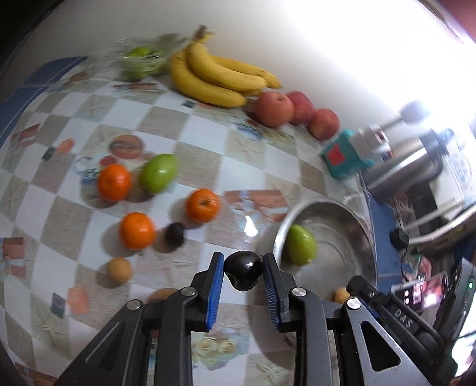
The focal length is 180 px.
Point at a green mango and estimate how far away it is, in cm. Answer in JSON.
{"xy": [301, 246], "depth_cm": 20.5}
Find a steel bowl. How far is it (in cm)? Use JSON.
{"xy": [346, 255], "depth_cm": 27.7}
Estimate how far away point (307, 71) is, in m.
0.32
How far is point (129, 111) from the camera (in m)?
0.21
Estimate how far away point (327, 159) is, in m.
0.35
